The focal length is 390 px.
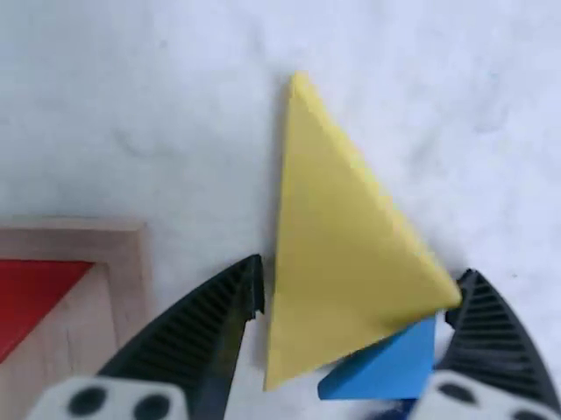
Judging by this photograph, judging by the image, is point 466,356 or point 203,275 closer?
point 466,356

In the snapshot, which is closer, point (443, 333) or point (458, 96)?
point (458, 96)

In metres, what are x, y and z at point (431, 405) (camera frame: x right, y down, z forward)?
(0.024, 0.034, 0.068)

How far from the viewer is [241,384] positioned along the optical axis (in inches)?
5.25

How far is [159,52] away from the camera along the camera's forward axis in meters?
0.101

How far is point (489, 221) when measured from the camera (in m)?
0.109

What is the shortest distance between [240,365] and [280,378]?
0.015 metres

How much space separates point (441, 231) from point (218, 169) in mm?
64

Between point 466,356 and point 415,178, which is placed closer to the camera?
point 466,356

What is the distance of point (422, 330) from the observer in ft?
0.370

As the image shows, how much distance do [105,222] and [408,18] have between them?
9.7 centimetres

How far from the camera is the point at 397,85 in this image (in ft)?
0.326

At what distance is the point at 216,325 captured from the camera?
0.310 feet

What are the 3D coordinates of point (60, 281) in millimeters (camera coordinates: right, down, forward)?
(-67, 21, 116)

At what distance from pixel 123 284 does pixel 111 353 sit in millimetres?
32

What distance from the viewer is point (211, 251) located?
0.118 meters

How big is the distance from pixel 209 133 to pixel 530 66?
0.082 metres

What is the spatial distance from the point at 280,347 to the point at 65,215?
7.6cm

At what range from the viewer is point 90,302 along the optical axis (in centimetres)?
12.6

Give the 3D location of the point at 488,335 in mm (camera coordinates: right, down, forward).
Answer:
(44, 28, 88)

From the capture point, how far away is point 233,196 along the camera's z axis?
112 mm
